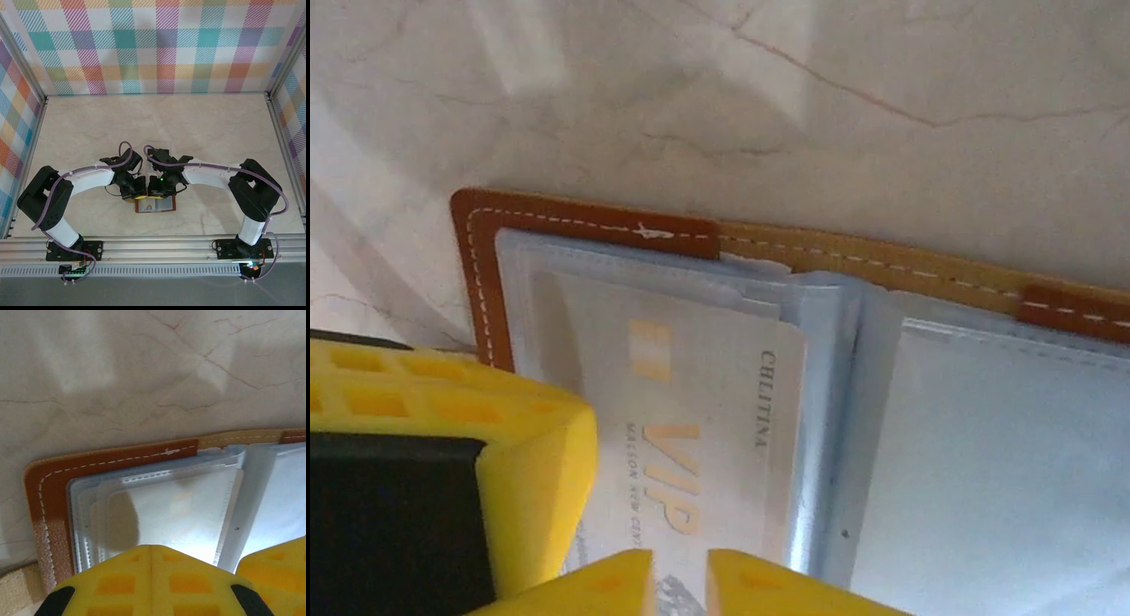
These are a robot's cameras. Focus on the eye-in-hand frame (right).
[request] What move do the gripper fingers need, in their own frame, to reach the card at (x=692, y=418)? (in millimetres)
[reply] right: 2mm, up: 18mm, forward: 19mm
